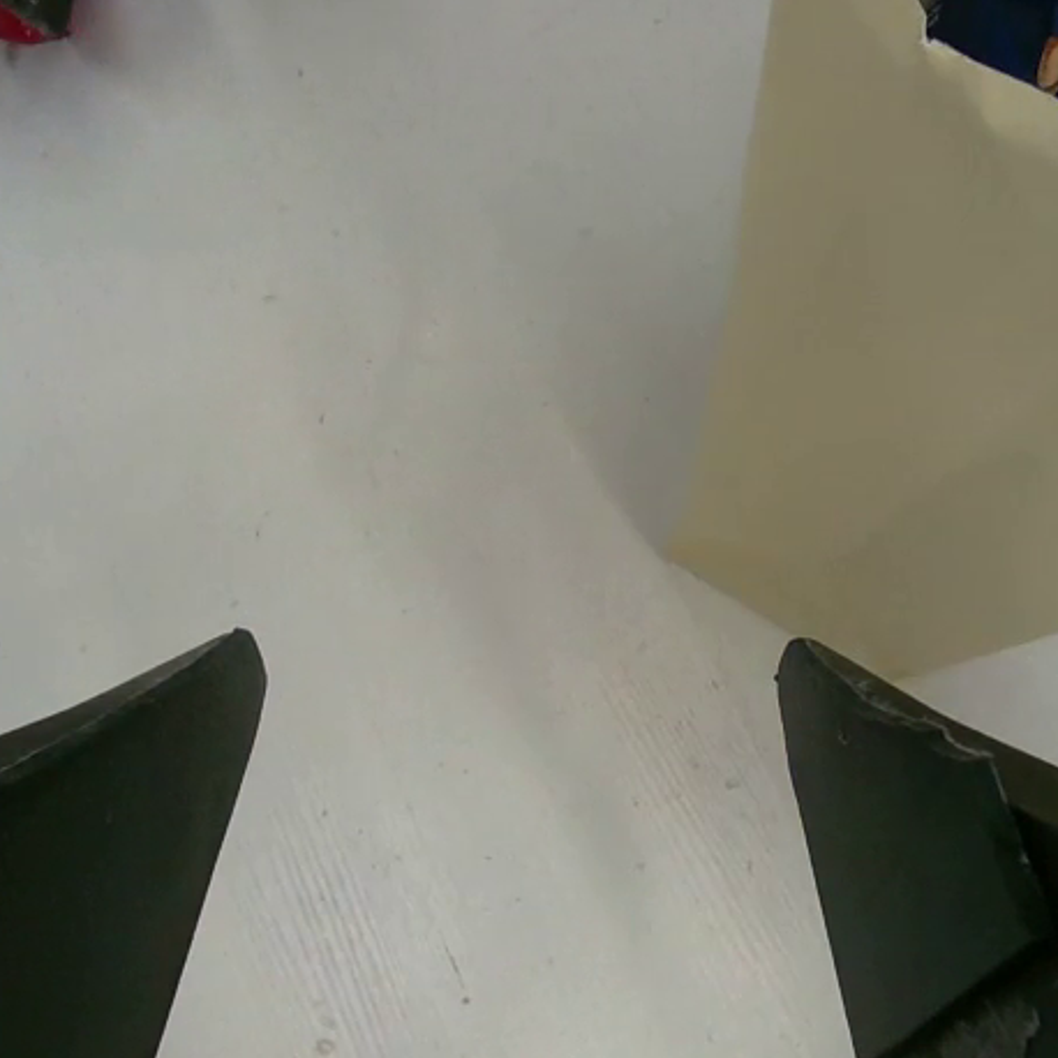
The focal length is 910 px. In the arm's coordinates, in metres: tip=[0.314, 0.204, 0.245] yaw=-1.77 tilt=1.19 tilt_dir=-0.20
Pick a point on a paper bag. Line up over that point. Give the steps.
Paper bag: pixel (1001, 412)
Spot straight below the gripper: (536, 765)
Error right in the picture ≈ 0.102 m
Error up in the picture ≈ 0.060 m
Picture right, in the arm's axes = (cos(yaw), sin(yaw)) = (cos(-1.77), sin(-1.77)) = (-0.198, -0.980)
Picture up, in the arm's axes = (-sin(yaw), cos(yaw)) = (0.980, -0.198)
Move = error right * picture right + error up * picture up = 0.102 * (-0.198, -0.980) + 0.060 * (0.980, -0.198) = (0.039, -0.112) m
Target = tip + move = (0.314, 0.204) + (0.039, -0.112) = (0.353, 0.092) m
Length of the move = sqrt(0.039^2 + (-0.112)^2) = 0.119 m
Lined up already (within 0.02 m)? 0.119 >= 0.02, so no
